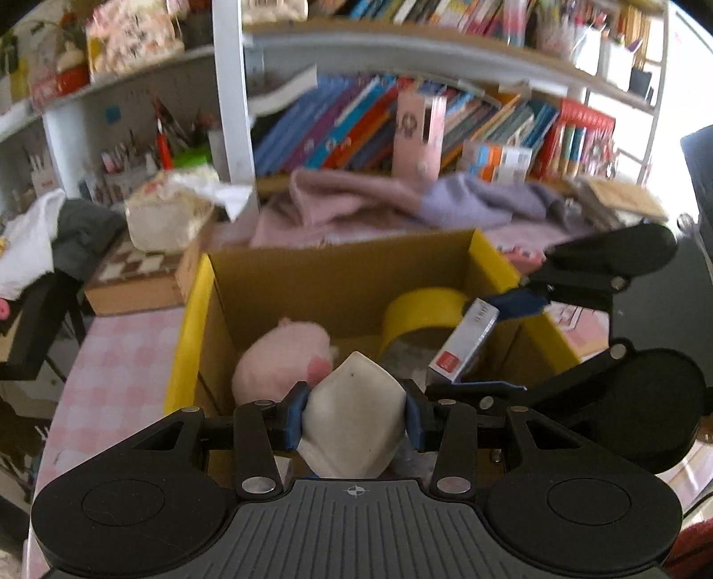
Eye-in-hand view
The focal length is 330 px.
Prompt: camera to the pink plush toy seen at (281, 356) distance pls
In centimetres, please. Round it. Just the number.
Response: 22

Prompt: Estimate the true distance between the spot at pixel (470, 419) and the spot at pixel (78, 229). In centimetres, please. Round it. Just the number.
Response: 61

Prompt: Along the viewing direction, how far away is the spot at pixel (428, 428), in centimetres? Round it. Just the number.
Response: 10

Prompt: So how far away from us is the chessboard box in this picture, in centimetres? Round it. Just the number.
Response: 33

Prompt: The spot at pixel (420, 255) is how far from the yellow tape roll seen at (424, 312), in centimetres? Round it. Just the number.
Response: 5

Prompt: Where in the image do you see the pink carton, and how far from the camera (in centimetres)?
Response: (419, 134), 48 centimeters

